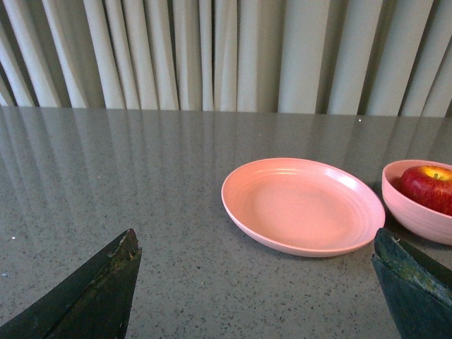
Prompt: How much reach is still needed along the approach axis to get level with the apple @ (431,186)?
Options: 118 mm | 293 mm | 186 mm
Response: 186 mm

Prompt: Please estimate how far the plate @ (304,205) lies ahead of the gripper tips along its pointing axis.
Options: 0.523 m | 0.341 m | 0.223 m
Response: 0.223 m

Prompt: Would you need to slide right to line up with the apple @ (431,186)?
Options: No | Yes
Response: Yes

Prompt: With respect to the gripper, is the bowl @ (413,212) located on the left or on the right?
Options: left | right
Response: right

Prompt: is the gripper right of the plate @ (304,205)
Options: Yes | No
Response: No

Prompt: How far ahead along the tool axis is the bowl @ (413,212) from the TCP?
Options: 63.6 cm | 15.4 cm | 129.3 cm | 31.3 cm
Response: 15.4 cm

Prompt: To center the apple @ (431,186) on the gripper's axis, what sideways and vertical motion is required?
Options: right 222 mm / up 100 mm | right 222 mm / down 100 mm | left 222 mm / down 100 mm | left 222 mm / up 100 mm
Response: right 222 mm / down 100 mm

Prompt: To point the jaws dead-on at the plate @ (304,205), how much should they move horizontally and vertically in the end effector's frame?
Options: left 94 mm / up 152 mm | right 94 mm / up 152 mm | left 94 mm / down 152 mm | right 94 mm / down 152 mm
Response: right 94 mm / down 152 mm

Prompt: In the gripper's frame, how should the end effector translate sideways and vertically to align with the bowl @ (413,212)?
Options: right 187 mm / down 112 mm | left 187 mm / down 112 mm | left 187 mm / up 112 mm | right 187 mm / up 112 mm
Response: right 187 mm / down 112 mm

